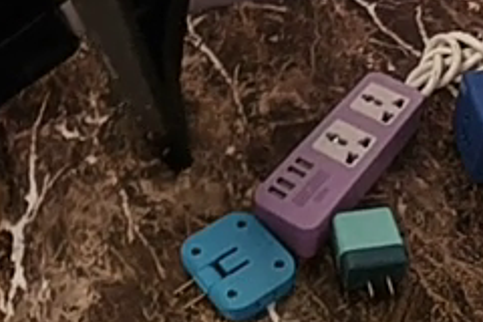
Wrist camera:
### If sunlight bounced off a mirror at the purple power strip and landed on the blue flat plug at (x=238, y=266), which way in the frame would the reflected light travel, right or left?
Left

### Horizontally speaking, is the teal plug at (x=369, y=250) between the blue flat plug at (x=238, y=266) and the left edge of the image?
No

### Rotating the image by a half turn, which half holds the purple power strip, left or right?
Left

